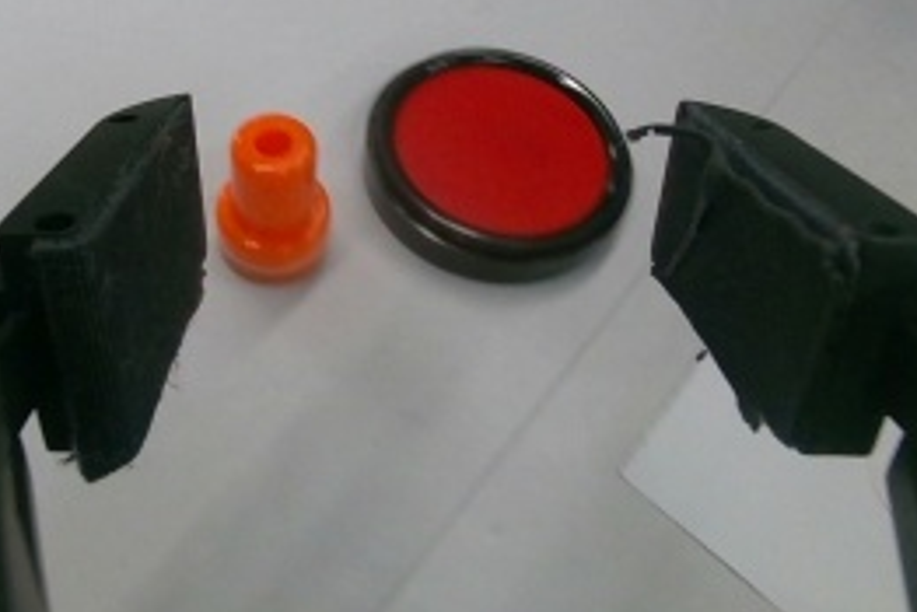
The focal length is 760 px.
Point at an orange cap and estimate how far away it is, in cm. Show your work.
Pixel: (274, 201)
Opposite edges: (273, 117), (273, 278)
Apparent span = 278 - 117 = 161 px
True span ≈ 3.6 cm
Depth = focal length * true span / apparent span = 760 * 3.6 / 161 = 17.0 cm
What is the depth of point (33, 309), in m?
0.08
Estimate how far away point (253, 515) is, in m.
0.14
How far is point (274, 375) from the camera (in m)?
0.16
